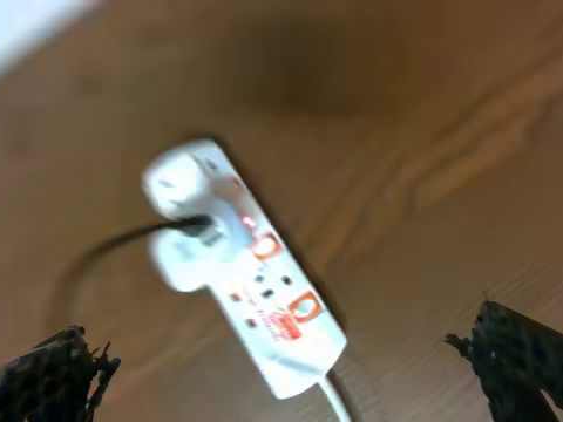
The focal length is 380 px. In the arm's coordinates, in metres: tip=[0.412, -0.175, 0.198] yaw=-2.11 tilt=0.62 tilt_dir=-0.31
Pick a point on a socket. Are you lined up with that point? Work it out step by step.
Socket: pixel (246, 287)
Going straight down, the gripper lands at: (310, 302)
Error right in the image ~ -0.048 m
Error up in the image ~ 0.010 m
Image right, in the arm's axes = (cos(yaw), sin(yaw)) = (cos(-2.11), sin(-2.11)) = (-0.513, -0.858)
Image up, in the arm's axes = (-sin(yaw), cos(yaw)) = (0.858, -0.513)
Move = error right * image right + error up * image up = -0.048 * (-0.513, -0.858) + 0.010 * (0.858, -0.513) = (0.033, 0.036) m
Goal = tip + move = (0.412, -0.175) + (0.033, 0.036) = (0.445, -0.139) m
Distance to move = sqrt(0.033**2 + 0.036**2) = 0.049 m
Lined up (within 0.02 m)? 0.049 >= 0.02, so no
